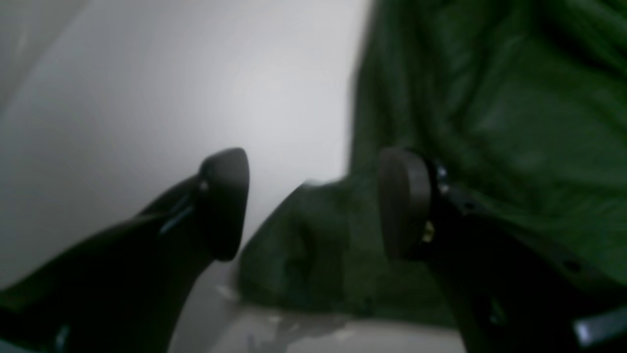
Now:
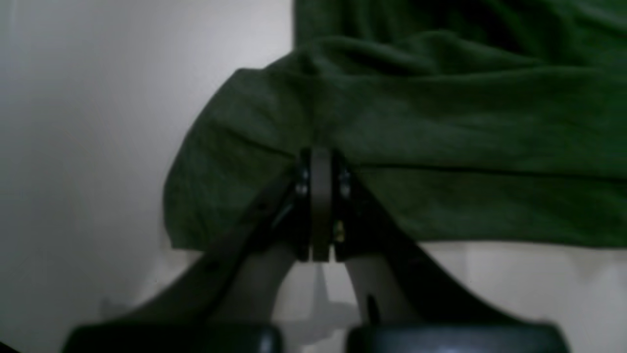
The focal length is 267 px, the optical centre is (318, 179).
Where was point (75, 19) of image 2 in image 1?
[175, 124]
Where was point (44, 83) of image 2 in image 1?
[140, 167]
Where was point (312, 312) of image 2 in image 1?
out of view
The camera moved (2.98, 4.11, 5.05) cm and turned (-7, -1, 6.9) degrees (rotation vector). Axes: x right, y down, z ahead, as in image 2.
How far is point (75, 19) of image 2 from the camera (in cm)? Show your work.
In image 1: (175, 124)
Lens distortion: small
Without the rotation = (175, 124) rotated by (7, 1, -6.9) degrees = (169, 108)
Parallax in x = 169 - 75 = 94 px
Pixels from centre = 169 - 318 = -149 px
Depth = (focal length * move right - pixels from centre * move ahead) / parallax = (267 * 2.98 - (-149) * 5.05) / 94 = (795.66 - (-752.45)) / 94 = 1548.11 / 94 = 16.5 cm
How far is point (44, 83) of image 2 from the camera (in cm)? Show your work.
In image 1: (140, 167)
Lens distortion: too large to triangulate
Depth: about 16.1 cm
